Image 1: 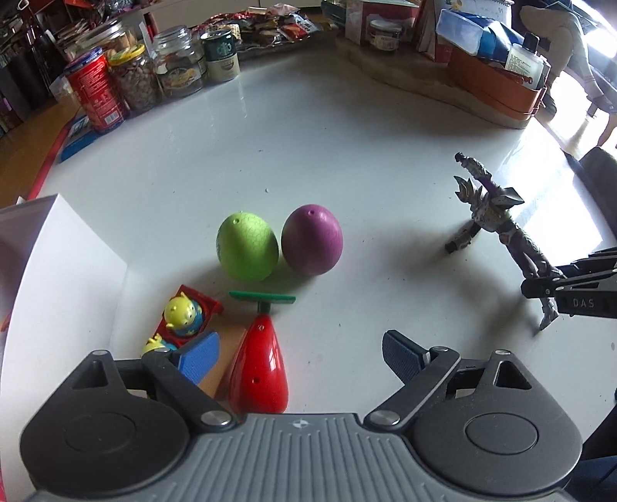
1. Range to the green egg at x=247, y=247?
Depth: 19.1 cm.
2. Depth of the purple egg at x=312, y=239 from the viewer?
The depth is 19.3 cm.
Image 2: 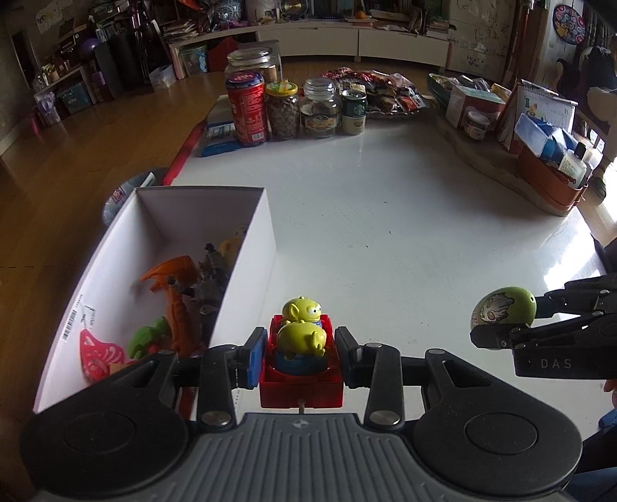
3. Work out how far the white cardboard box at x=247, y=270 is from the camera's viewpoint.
29.6 cm.
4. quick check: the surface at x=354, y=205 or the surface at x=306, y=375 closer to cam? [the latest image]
The surface at x=306, y=375 is in front.
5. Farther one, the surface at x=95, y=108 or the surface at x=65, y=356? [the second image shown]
The surface at x=95, y=108 is more distant.
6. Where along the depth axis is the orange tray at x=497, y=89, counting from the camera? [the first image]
The depth is 28.1 cm.
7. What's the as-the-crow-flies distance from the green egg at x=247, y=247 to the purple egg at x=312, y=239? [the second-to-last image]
Approximately 4.4 cm.
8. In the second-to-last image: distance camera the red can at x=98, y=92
Depth: 30.3 cm.
